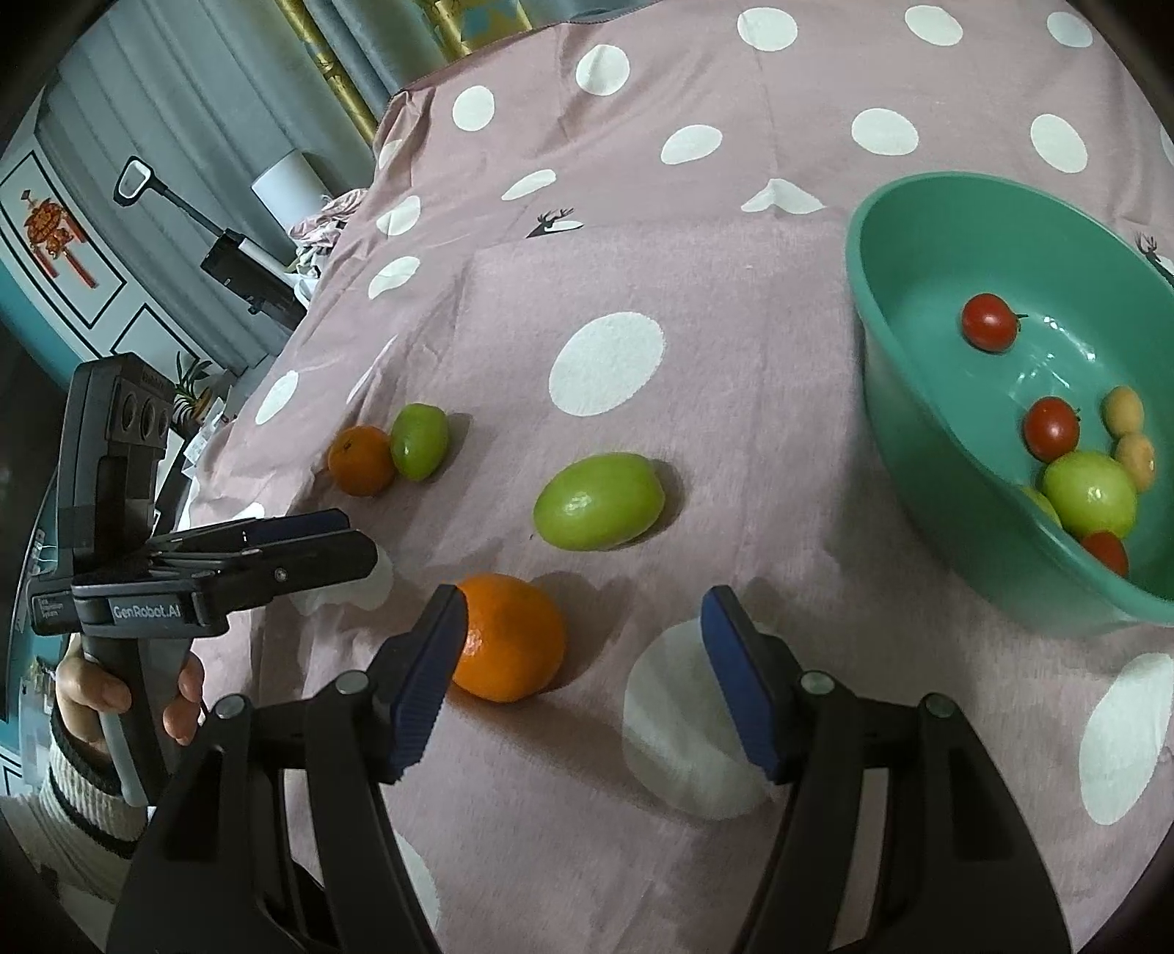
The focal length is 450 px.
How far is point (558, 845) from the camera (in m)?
0.113
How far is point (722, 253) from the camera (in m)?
0.229
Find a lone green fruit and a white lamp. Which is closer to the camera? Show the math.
Lone green fruit: pixel (599, 502), depth ≈ 16.0 cm
White lamp: pixel (285, 180), depth ≈ 76.9 cm
Depths: 16.0 < 76.9
Closer: lone green fruit
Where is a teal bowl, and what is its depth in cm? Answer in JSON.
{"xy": [932, 441], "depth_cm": 8.7}
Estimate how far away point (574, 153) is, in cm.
44.6
